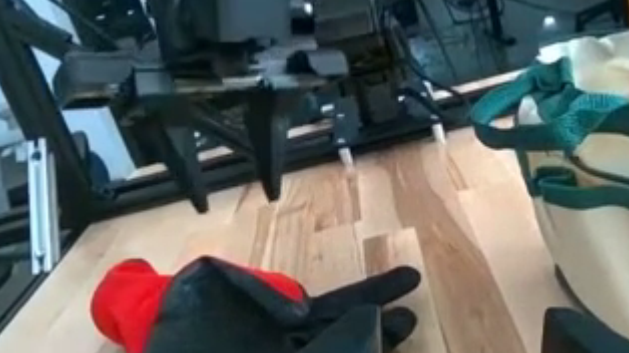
Of the spot at pixel x=293, y=327 and the spot at pixel x=393, y=85, the lower depth value goes to the spot at pixel x=293, y=327.
The camera depth at the spot at pixel x=507, y=139 is 24.7 centimeters.
The spot at pixel x=171, y=207 lies at roughly 74.9 centimeters from the camera.
